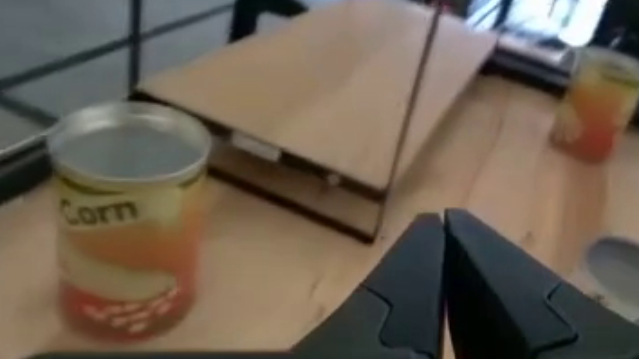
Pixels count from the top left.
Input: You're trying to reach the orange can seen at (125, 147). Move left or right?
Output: left
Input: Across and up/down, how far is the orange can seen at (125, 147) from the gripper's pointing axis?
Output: left 13.3 cm, then down 4.4 cm
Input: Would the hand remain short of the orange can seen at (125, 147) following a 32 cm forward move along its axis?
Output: no
